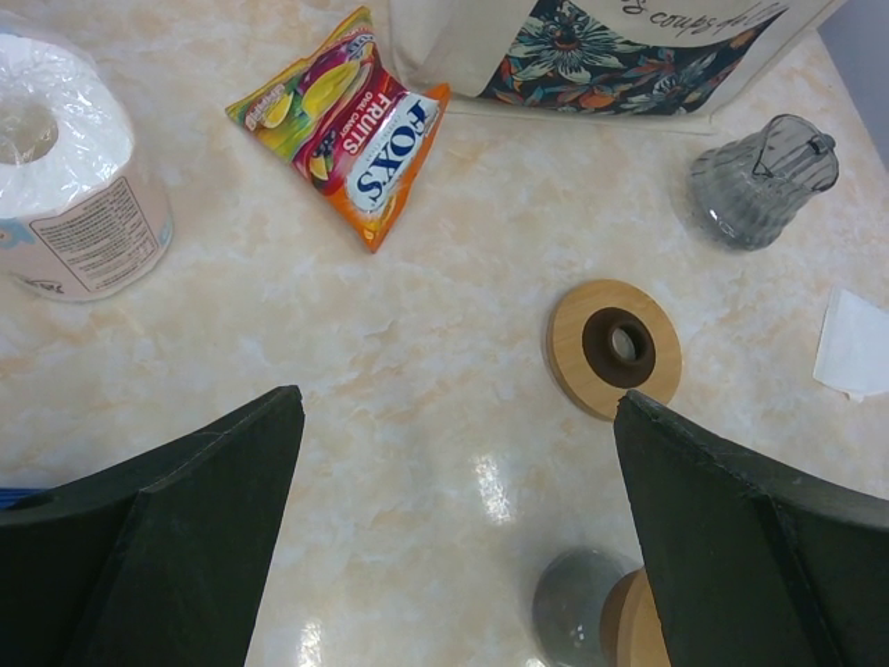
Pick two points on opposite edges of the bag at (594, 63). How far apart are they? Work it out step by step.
Real size ≈ 34.2 cm
Endpoints: (396, 63), (770, 63)
Apparent size = 770 − 396 = 374 px
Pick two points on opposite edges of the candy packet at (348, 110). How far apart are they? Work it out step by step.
Real size ≈ 12.6 cm
Endpoints: (297, 61), (416, 174)
Apparent size = √((416 − 297)² + (174 − 61)²) = 164 px
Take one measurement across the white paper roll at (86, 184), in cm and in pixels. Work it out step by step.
Real size ≈ 13.8 cm
Endpoints: (86, 60), (86, 299)
Apparent size = 299 − 60 = 239 px
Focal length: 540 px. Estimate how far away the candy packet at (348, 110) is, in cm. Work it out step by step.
Depth = focal length × real size ÷ apparent size = 540 × 12.6 ÷ 164 = 41.5 cm
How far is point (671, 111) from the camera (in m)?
0.52
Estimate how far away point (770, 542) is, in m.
0.07
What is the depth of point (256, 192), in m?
0.41
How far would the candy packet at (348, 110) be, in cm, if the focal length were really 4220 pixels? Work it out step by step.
Depth = focal length × real size ÷ apparent size = 4220 × 12.6 ÷ 164 = 324.2 cm
